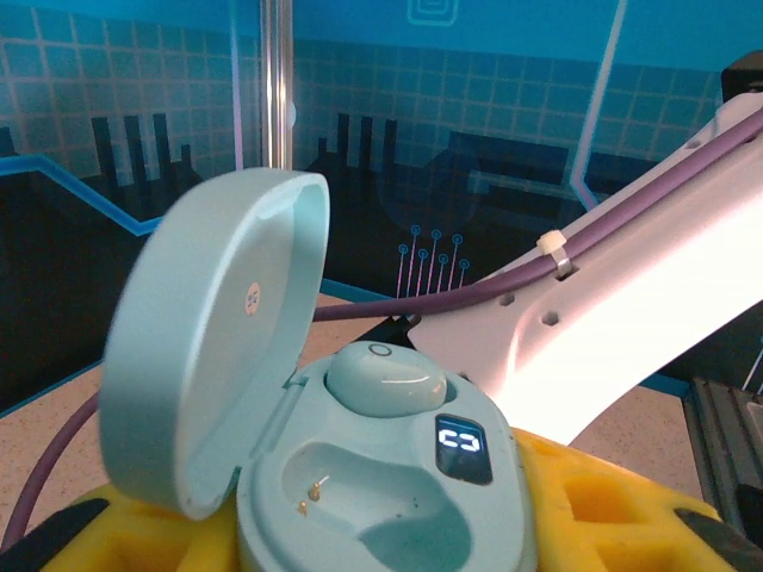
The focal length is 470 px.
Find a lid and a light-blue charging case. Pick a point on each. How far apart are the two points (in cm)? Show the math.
Lid: at (184, 362), depth ≈ 4.3 cm
Light-blue charging case: at (210, 411), depth ≈ 6.5 cm
Offset in the image plane ≈ 1.2 cm
Depth offset = 6.5 - 4.3 = 2.2 cm
Distance = √(offset in the image plane² + depth offset²) = √(1.2² + 2.2²) = 2.5 cm
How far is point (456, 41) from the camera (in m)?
0.65
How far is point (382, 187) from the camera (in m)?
0.78
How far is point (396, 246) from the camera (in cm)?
80.9
